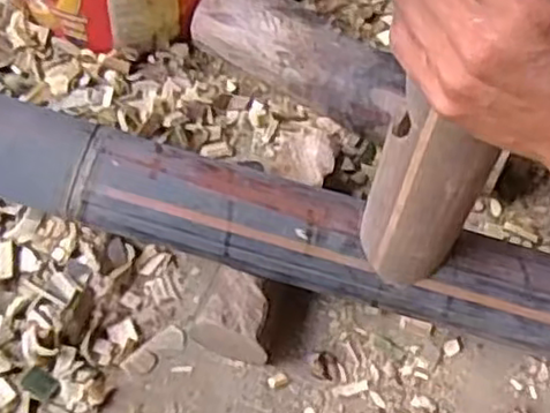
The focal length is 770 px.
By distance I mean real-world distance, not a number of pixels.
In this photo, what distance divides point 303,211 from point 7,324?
196 mm

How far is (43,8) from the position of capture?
585mm

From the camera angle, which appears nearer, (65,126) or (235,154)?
(65,126)

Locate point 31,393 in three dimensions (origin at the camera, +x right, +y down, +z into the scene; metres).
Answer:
(-0.143, 0.110, 0.465)

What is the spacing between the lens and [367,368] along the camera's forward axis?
1.613ft

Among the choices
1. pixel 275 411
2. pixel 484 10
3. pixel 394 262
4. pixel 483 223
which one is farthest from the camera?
pixel 483 223

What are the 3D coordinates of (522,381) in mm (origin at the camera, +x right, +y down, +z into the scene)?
(159, 111, 495)

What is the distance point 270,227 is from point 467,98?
190 mm

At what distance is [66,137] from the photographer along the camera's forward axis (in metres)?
0.455

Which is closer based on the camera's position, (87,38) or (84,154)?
(84,154)

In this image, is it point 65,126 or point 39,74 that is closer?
point 65,126

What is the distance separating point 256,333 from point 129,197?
110 mm

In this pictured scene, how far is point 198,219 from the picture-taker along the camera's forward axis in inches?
17.79

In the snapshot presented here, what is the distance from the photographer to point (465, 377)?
1.625 feet

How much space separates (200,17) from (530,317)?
12.64 inches

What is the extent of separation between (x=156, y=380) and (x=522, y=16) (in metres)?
0.326

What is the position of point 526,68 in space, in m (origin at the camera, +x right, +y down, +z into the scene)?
(0.088, -0.048, 0.263)

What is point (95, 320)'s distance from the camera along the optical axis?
1.597 ft

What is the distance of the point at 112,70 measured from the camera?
58.8 cm

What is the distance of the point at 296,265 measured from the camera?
0.455 meters

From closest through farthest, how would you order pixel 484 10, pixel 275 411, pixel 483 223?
1. pixel 484 10
2. pixel 275 411
3. pixel 483 223

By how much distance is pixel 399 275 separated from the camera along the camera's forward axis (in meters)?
0.443

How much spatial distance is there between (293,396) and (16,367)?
16.7 centimetres
